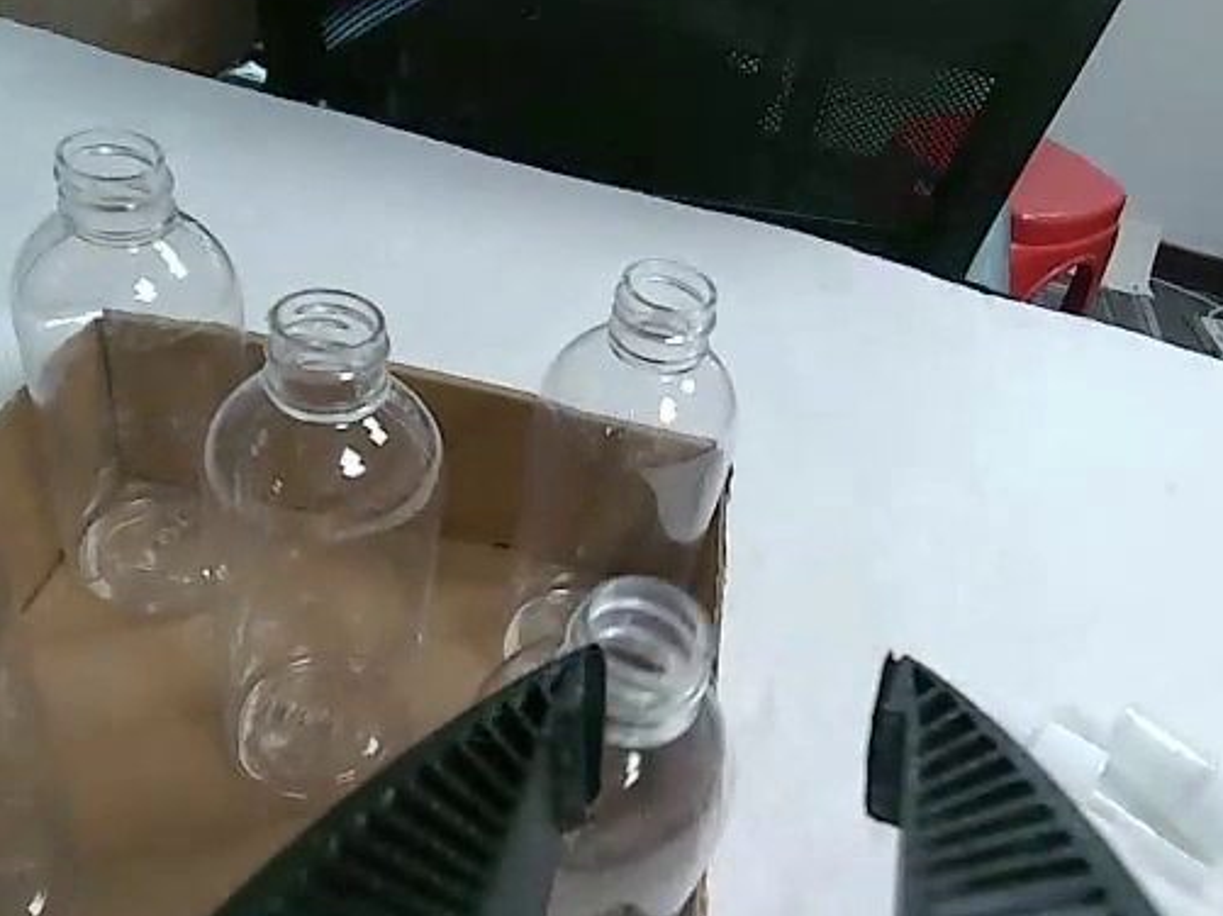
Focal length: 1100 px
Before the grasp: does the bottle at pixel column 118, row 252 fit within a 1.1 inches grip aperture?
No.
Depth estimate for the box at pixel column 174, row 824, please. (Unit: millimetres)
Around 249 millimetres.
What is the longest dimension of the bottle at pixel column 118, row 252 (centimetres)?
Around 12.0 centimetres.
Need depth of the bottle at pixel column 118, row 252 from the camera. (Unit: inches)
Around 9.0 inches.
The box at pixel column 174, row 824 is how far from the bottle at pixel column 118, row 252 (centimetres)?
Around 12.6 centimetres.
